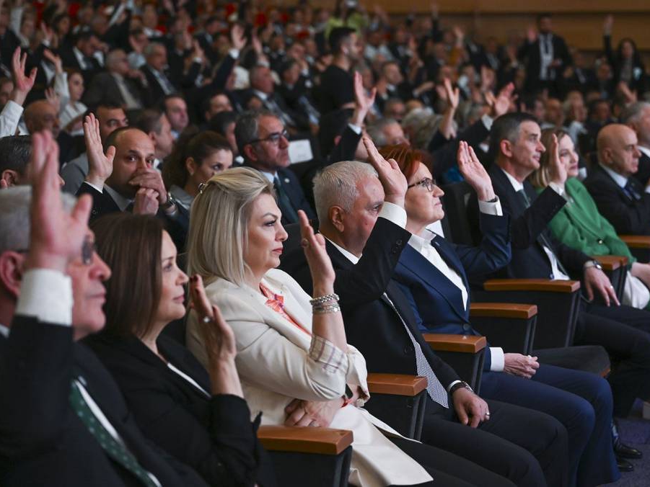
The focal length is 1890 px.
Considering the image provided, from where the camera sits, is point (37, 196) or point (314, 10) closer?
point (37, 196)

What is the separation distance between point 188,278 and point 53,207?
131cm

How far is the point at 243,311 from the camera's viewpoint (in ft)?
13.2

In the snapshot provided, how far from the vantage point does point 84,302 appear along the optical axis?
9.22 feet

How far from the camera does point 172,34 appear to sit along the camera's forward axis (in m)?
19.5

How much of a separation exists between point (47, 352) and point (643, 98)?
1846 cm

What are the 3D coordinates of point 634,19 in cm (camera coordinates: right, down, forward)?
(406, -294, 2470)

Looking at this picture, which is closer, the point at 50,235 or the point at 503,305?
the point at 50,235

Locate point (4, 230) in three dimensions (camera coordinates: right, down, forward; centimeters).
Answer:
(-47, -2, 275)

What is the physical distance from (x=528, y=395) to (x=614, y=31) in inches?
780

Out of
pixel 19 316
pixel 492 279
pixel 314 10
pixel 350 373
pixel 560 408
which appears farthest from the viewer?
pixel 314 10

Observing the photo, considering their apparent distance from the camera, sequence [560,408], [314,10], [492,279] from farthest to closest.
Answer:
1. [314,10]
2. [492,279]
3. [560,408]

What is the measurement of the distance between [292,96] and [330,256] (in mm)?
12372

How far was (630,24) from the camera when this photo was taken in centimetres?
2472

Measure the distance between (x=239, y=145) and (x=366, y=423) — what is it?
4.30 meters

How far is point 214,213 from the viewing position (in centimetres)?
424

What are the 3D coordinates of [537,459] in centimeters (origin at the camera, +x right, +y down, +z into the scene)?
(57, 59, 509)

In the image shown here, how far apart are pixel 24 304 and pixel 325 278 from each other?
1692 millimetres

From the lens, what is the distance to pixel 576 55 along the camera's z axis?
24118 mm

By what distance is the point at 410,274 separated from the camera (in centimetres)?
557

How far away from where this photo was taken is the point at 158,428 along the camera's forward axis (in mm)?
3338

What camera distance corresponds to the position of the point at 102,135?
907 cm

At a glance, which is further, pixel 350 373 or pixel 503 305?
pixel 503 305
